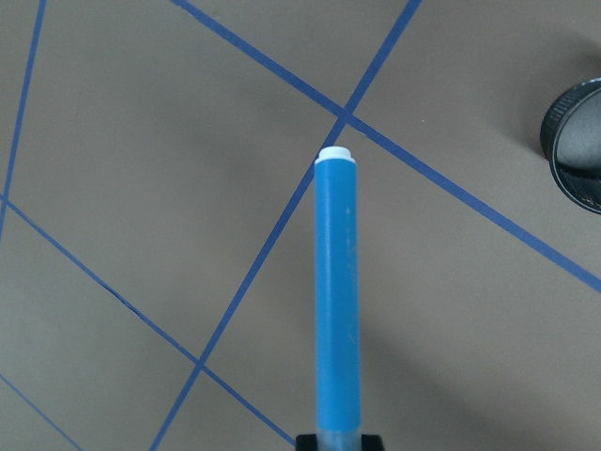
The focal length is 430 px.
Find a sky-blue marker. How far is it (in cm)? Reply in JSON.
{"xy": [336, 298], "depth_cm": 14.5}
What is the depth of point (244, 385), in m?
0.59
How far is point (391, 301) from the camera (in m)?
0.47
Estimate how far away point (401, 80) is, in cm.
39.8
